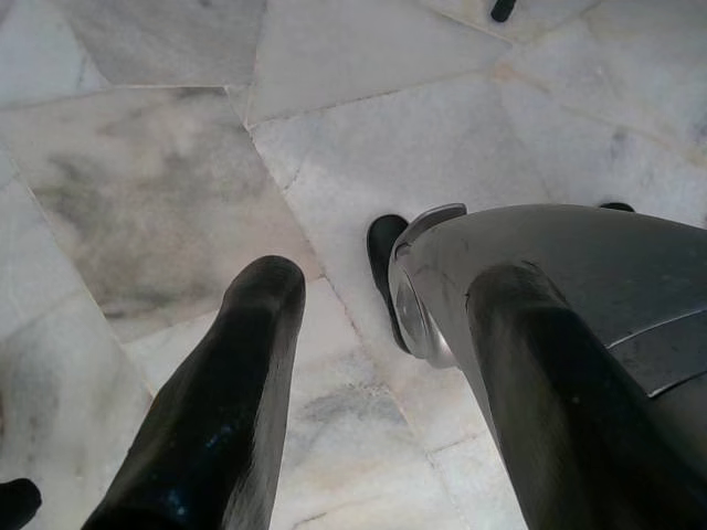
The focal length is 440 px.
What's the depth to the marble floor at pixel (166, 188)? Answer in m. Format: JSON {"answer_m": 0.582}
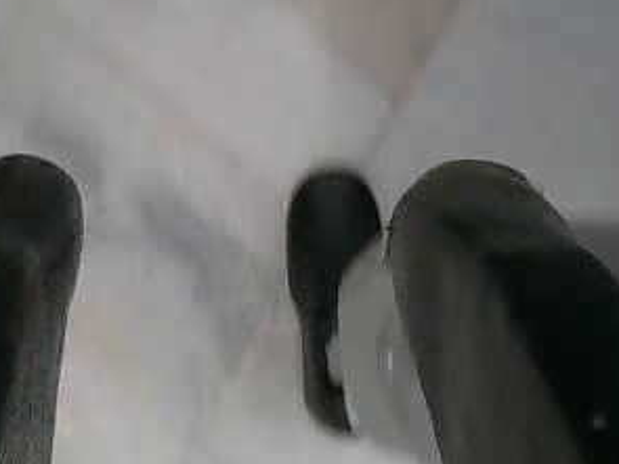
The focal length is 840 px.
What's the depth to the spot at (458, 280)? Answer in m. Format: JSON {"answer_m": 0.087}
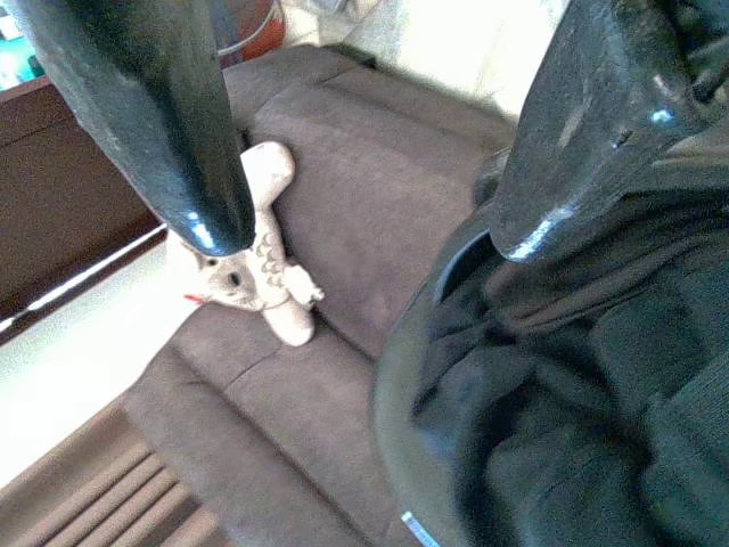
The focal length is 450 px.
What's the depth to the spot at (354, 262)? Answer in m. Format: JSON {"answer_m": 0.738}
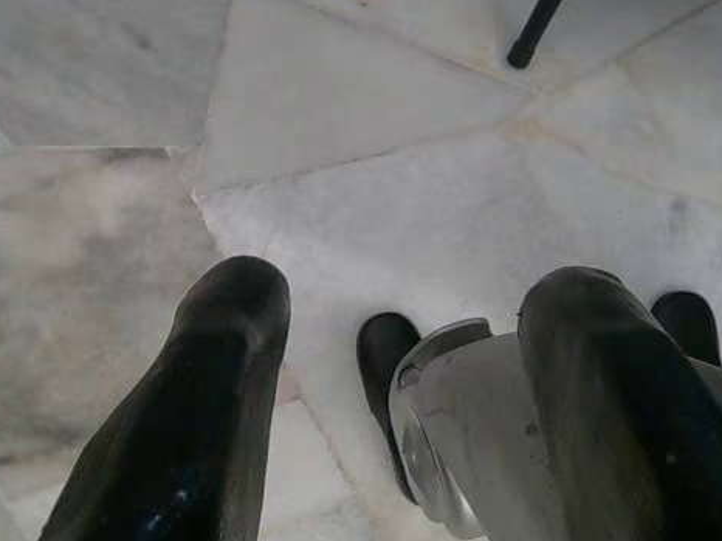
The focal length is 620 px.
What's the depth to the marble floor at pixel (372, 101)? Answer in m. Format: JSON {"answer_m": 0.616}
